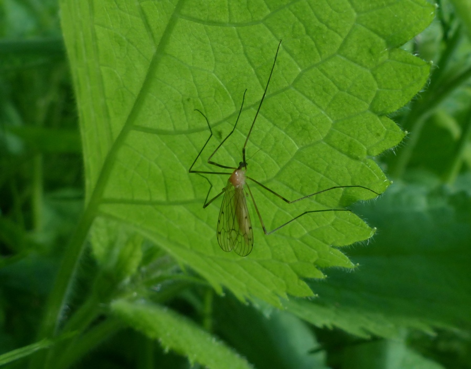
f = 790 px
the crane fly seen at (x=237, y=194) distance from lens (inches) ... 3
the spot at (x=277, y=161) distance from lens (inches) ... 3
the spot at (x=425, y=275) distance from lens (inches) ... 4
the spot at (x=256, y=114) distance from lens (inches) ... 3
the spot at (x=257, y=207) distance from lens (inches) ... 3
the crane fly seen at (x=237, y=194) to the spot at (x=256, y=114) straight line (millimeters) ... 19
